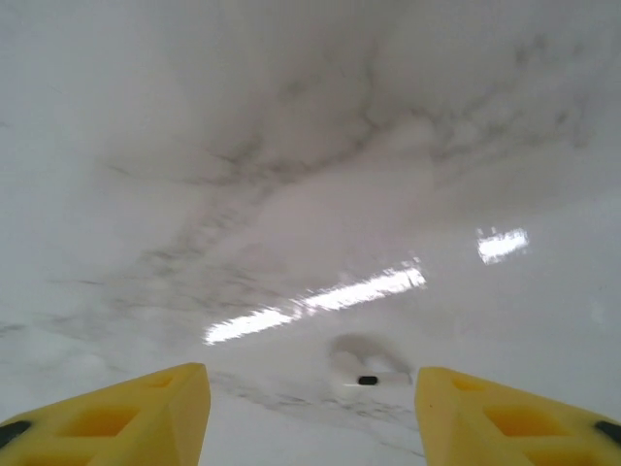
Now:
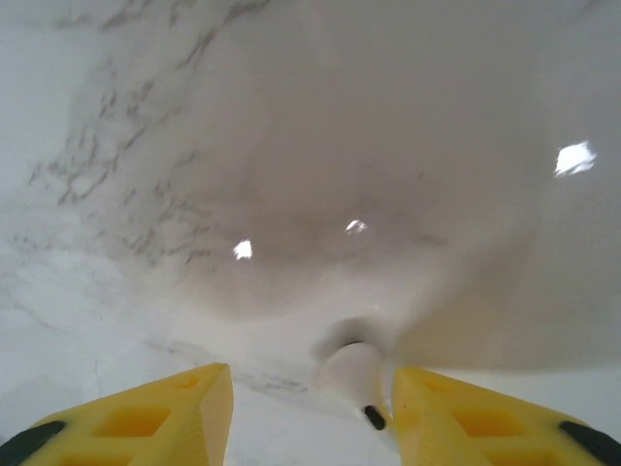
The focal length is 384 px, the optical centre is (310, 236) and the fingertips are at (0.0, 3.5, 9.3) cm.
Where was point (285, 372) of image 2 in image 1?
[293, 390]
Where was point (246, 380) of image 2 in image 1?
[263, 400]
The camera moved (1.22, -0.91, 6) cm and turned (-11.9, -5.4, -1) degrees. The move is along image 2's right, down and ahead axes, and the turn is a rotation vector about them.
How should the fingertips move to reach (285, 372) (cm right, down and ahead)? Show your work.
In image 1: (293, 390)
Lens distortion: small
Without the rotation = (293, 390) rotated by (11.9, 5.4, 1) degrees = (327, 303)
Parallax in y = 303 − 372 = -69 px
Pixels from centre = 303 − 236 = 67 px
Depth = (focal length × move down − pixels from centre × move ahead) / parallax = (384 × (-0.91) − 67 × 6) / (-69) = (-349.44 − 402) / (-69) = -751.44 / (-69) = 10.9 cm
Right of the camera = (x − centre x) × depth / focal length = (285 − 310) × 10.9 / 384 = -0.7 cm
Down from the camera = (y − centre y) × depth / focal length = (372 − 236) × 10.9 / 384 = 3.9 cm
Offset = (right, down, depth) − fingertips = (-0.7, 3.9, 10.9) − (0.0, 3.5, 9.3) = (-0.7, 0.4, 1.6) cm
Between the fingers? maybe
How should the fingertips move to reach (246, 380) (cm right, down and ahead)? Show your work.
In image 1: (263, 400)
Lens distortion: small
Without the rotation = (263, 400) rotated by (11.9, 5.4, 1) degrees = (299, 311)
Parallax in y = 311 − 380 = -69 px
Pixels from centre = 311 − 236 = 75 px
Depth = (focal length × move down − pixels from centre × move ahead) / parallax = (384 × (-0.91) − 75 × 6) / (-69) = (-349.44 − 450) / (-69) = -799.44 / (-69) = 11.6 cm
Right of the camera = (x − centre x) × depth / focal length = (246 − 310) × 11.6 / 384 = -1.9 cm
Down from the camera = (y − centre y) × depth / focal length = (380 − 236) × 11.6 / 384 = 4.3 cm
Offset = (right, down, depth) − fingertips = (-1.9, 4.3, 11.6) − (0.0, 3.5, 9.3) = (-1.9, 0.8, 2.3) cm
Between the fingers? no
